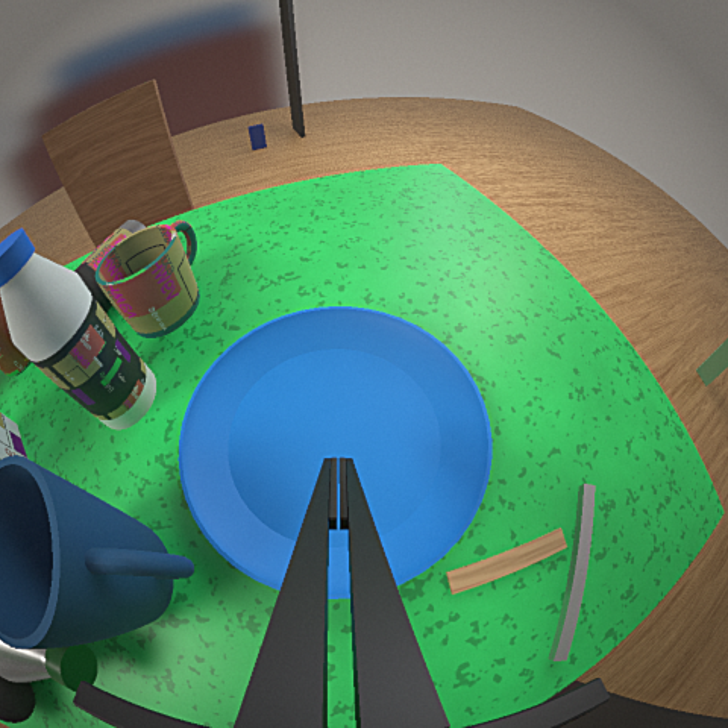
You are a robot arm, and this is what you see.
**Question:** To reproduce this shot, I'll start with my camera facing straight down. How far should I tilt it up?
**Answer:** 34°

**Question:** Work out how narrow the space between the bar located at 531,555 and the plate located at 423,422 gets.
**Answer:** 0.02 m

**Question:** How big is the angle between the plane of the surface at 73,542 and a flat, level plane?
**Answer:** 90°

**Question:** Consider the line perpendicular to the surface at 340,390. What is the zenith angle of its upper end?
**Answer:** 0°

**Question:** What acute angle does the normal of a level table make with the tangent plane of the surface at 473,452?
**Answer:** 58°

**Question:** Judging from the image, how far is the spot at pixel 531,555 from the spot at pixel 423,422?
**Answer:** 0.10 m

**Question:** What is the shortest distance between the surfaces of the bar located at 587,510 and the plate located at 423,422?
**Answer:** 0.07 m

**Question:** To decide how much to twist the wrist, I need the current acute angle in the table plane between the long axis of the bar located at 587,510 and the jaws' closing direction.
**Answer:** 71°

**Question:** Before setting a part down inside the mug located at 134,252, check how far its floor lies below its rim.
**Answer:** 0.06 m

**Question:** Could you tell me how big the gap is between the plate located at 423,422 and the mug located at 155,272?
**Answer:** 0.07 m

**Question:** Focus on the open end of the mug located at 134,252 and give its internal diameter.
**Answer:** 0.07 m

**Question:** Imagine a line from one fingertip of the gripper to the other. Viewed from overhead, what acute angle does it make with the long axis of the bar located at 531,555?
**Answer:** 10°

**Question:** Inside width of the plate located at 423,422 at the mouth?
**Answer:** 0.17 m

